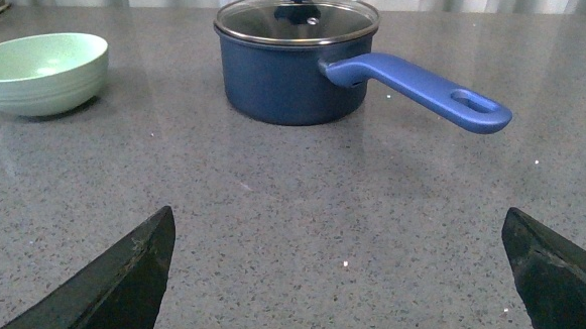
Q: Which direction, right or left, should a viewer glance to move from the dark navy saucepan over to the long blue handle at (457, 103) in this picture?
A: right
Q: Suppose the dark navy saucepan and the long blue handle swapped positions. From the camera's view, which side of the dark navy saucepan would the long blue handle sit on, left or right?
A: left
